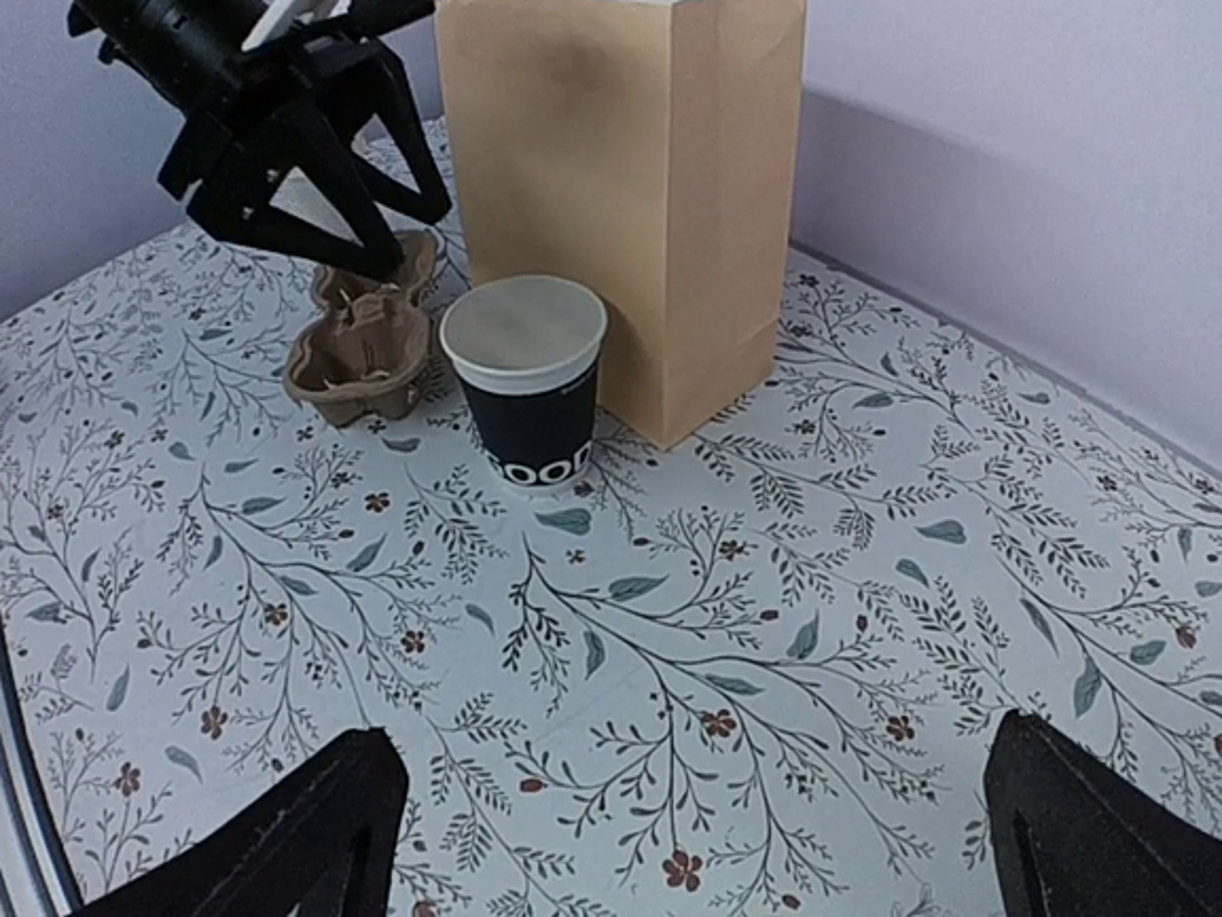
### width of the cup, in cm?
7cm

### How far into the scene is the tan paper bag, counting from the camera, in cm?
32cm

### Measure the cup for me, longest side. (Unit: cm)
12cm

